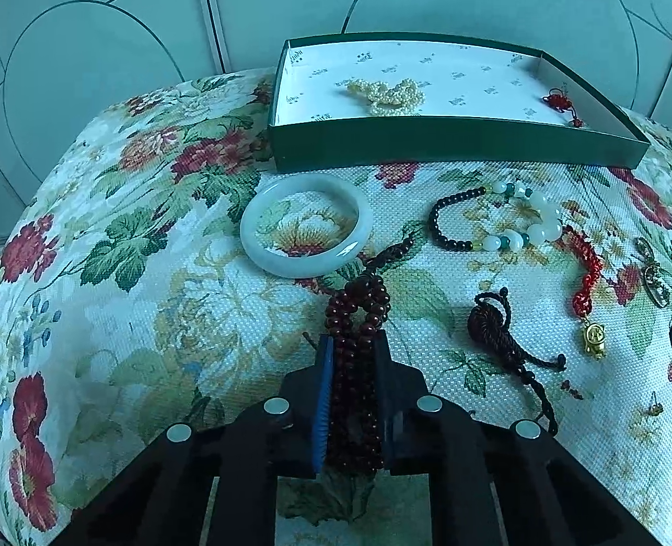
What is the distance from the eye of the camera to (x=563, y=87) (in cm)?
26.5

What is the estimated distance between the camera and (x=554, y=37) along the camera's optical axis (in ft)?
0.869

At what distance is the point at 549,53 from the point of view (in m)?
0.287

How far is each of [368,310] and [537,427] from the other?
8.3cm

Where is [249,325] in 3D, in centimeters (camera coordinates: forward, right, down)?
(14.2, -4.0, 2.4)

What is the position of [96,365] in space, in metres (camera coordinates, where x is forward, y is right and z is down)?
(0.132, -0.129, 0.050)

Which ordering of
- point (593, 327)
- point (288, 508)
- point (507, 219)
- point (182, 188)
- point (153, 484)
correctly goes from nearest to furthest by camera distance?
point (153, 484) → point (288, 508) → point (593, 327) → point (507, 219) → point (182, 188)

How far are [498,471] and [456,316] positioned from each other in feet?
0.271

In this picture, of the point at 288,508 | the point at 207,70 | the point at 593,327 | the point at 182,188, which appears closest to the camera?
the point at 288,508

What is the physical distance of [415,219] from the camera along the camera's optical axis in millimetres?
170

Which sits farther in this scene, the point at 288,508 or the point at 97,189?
the point at 97,189

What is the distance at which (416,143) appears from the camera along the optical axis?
18.2 cm

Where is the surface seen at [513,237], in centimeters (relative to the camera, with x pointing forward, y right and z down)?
(15.1, 9.4, -1.8)

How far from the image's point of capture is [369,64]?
299 mm

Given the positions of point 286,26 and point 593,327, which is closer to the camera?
point 593,327

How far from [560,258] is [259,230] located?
0.561 ft

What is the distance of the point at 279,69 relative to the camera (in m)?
0.223

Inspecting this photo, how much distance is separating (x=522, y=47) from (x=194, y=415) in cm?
48.1

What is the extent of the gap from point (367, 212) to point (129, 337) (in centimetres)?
14.2

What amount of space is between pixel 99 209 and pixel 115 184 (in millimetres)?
28

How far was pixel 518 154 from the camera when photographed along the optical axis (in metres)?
0.190

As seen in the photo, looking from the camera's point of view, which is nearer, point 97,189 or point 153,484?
point 153,484

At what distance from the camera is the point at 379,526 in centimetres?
9.1
